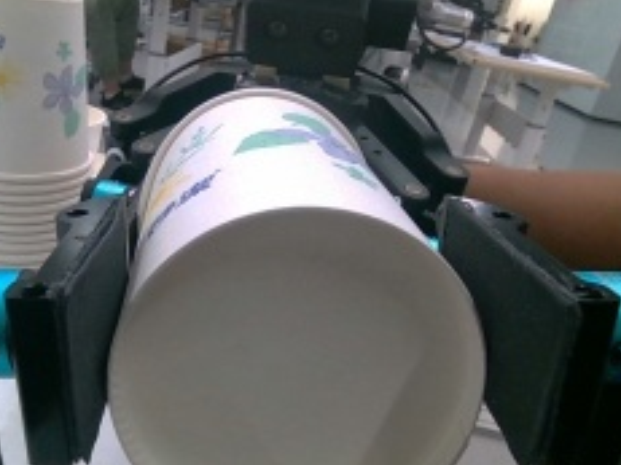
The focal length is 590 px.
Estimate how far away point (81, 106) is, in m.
0.282
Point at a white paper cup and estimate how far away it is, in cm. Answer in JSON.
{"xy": [297, 364], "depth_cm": 8.2}
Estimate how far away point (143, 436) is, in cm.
8.3
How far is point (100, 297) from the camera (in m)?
0.086
